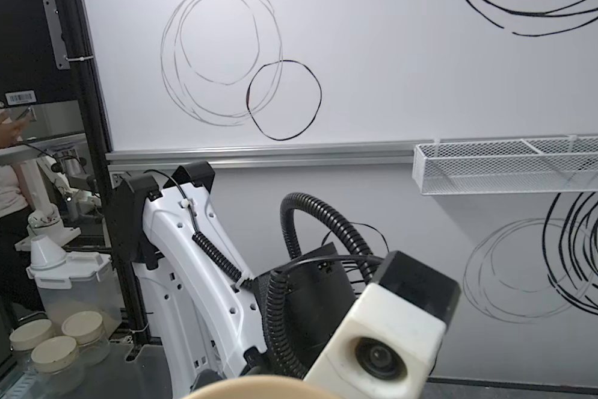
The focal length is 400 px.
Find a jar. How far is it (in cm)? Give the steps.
Position in the image: (82, 327)
Endpoints: (76, 313), (103, 360)
Span in the image = sqrt((103 - 76)^2 + (360 - 313)^2) = 54 px
Actual span: about 10.8 cm
Depth = focal length * actual span / span in the image = 400 * 10.8 / 54 = 80.0 cm
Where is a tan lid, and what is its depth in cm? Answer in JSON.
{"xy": [53, 354], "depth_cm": 75.3}
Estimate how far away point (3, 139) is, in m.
0.888
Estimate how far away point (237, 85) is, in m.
0.663
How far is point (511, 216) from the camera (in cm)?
67.4
